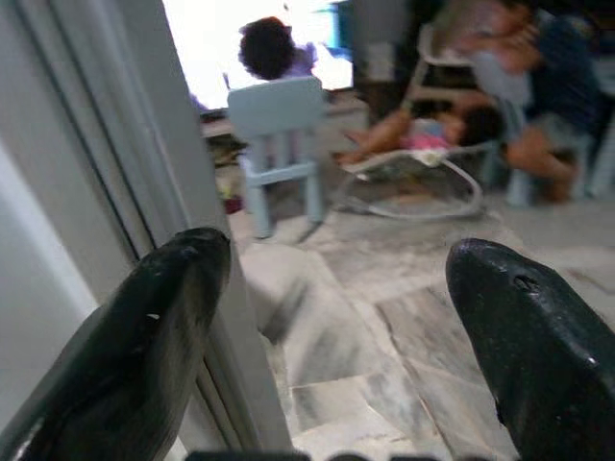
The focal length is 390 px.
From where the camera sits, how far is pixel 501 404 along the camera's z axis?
0.257 ft

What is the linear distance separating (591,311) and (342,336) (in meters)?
1.115

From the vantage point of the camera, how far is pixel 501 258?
8.0cm

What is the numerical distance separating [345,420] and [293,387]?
0.159 metres

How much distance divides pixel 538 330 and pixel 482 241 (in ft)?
0.096

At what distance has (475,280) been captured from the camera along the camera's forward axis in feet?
0.287

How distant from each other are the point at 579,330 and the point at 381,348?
1089 millimetres

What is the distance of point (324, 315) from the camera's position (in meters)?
1.217

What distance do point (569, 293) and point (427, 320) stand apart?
1.164 m

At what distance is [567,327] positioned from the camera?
6.2 cm

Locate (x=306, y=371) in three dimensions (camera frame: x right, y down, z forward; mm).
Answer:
(-16, 379, 1050)

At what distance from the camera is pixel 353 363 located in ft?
3.476

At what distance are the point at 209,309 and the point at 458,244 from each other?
0.204ft

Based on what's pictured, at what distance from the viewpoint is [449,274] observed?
0.342ft

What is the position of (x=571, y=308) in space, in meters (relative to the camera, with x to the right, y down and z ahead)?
(0.043, 0.013, 0.065)

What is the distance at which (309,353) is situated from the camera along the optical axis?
43.14 inches

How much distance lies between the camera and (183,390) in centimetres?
7.5

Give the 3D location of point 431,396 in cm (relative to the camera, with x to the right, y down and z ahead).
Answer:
(29.6, 41.0, 96.2)
